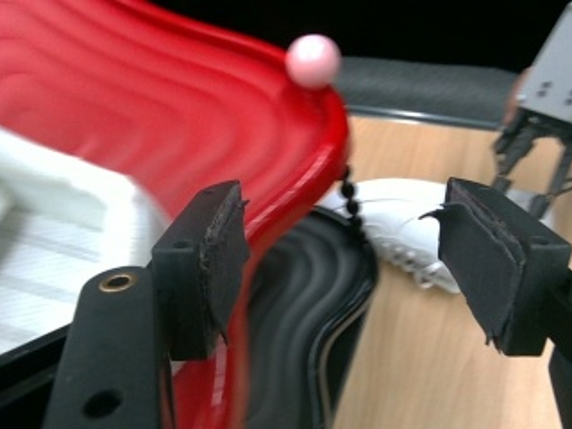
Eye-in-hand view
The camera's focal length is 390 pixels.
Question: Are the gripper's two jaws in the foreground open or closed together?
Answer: Open, with a gap between them

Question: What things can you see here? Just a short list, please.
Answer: Red ridged object, black ridged object, white container, pink ball, dark beads, white item, gripper parts, wooden surface

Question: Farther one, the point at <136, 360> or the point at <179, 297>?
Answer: Of the point at <136, 360> and the point at <179, 297>, the one with the larger depth is the point at <179, 297>.

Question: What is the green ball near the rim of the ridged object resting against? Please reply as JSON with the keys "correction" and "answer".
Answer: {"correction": "The ball is pink, not green.", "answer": "It is at the edge of the red ridged object."}

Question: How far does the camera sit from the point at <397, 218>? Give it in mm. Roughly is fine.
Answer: Relative to the camera, the point at <397, 218> sits at a depth of 434 millimeters.

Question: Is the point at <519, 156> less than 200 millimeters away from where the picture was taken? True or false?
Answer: False.

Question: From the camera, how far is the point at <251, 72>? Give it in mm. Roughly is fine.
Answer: The depth of the point at <251, 72> is 252 millimeters.

